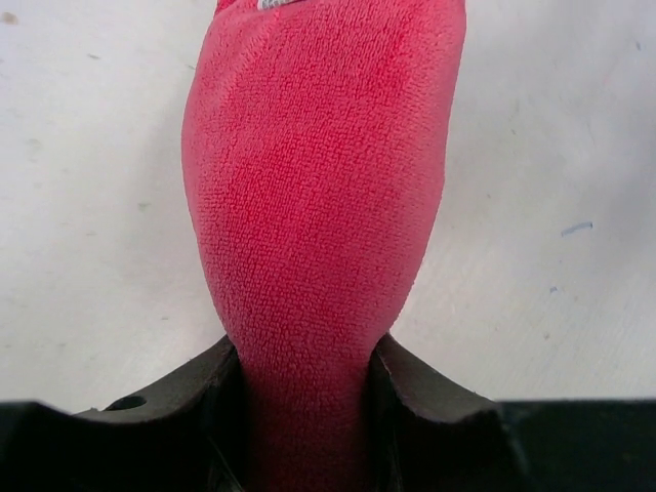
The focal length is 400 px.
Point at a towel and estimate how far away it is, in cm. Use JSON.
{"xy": [315, 125], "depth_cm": 9.7}
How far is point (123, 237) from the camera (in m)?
0.233
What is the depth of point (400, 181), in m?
0.098
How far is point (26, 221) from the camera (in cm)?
22.5
